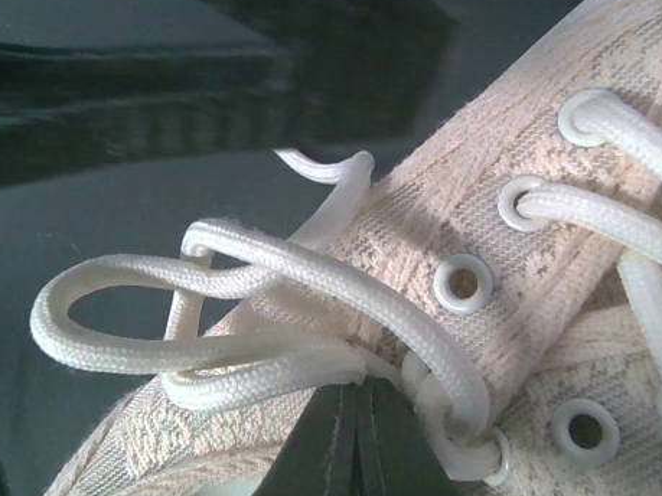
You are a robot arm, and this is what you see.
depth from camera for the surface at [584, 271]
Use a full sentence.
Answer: The surface at [584, 271] appears at a camera distance of 7.7 cm.
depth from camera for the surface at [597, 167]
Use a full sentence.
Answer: The surface at [597, 167] appears at a camera distance of 7.8 cm.
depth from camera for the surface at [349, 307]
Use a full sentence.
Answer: The surface at [349, 307] appears at a camera distance of 9.4 cm.
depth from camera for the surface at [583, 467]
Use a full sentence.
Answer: The surface at [583, 467] appears at a camera distance of 7.7 cm.
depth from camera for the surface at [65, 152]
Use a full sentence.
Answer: The surface at [65, 152] appears at a camera distance of 6.2 cm.
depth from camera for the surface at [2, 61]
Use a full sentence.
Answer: The surface at [2, 61] appears at a camera distance of 6.4 cm.
